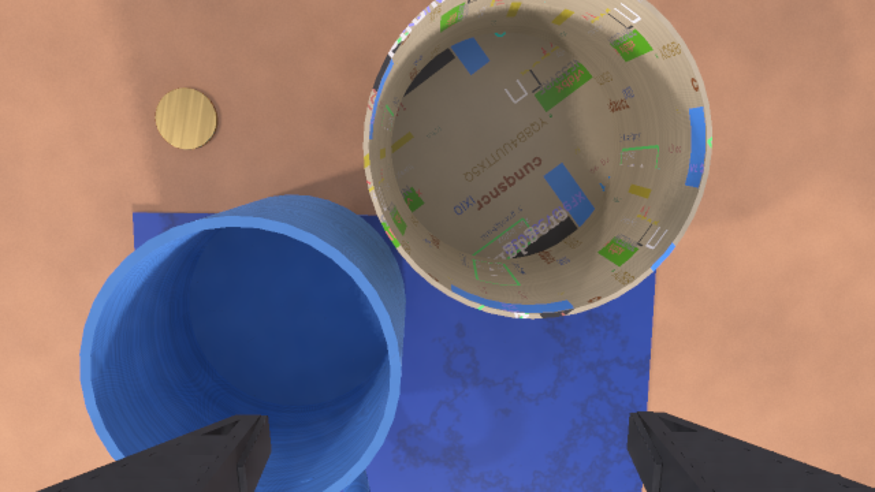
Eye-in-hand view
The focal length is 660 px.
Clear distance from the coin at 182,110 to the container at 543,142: 67 mm
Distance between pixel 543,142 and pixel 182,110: 142 mm
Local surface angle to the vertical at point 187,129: 90 deg
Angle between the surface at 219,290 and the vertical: 90 deg
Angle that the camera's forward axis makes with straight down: 9 deg
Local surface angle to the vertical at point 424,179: 90 deg
